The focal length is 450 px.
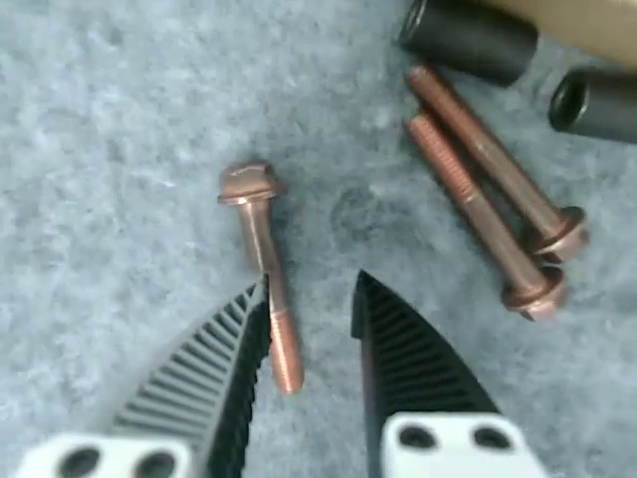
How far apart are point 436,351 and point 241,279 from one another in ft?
0.231

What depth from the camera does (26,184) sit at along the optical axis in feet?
0.465

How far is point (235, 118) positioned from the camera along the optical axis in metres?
0.138

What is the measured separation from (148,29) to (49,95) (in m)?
0.037

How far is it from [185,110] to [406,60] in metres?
0.069

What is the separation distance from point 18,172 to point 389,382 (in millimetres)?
130

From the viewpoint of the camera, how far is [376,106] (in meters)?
0.137

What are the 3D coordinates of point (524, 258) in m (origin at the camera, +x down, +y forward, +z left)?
(0.005, 0.140, -0.064)

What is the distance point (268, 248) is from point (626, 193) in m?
0.112

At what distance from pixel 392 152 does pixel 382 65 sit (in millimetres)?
26

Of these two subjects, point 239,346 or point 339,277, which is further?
point 339,277

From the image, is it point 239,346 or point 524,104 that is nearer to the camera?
point 239,346

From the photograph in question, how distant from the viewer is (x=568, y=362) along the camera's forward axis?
15.0cm

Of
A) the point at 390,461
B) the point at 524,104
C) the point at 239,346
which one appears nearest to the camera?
the point at 390,461

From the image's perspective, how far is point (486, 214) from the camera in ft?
0.452

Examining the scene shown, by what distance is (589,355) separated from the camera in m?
0.149

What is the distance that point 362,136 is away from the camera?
139 millimetres

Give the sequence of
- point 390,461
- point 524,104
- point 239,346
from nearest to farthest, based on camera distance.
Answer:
point 390,461 < point 239,346 < point 524,104

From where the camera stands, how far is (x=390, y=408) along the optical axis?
83 millimetres

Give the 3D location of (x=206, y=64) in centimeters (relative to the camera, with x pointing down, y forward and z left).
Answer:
(-5.4, 13.6, 3.3)

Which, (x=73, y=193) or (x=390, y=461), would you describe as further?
(x=73, y=193)

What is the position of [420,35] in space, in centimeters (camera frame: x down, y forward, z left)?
(-5.7, 12.5, -2.9)

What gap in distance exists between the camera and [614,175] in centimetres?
13.9
